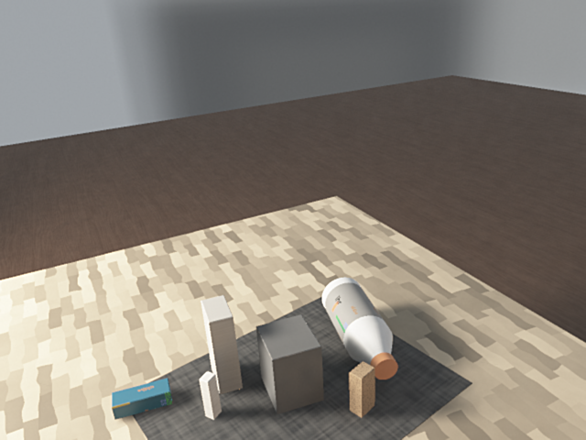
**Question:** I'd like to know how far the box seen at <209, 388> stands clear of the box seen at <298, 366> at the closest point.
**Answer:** about 0.059 metres

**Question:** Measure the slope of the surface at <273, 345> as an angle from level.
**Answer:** about 0 degrees

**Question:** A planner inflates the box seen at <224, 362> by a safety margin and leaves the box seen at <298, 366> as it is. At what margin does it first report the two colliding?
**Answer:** about 0.027 metres

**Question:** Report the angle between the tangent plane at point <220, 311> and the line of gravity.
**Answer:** about 90 degrees

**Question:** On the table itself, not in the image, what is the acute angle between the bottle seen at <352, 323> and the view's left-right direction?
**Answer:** about 77 degrees

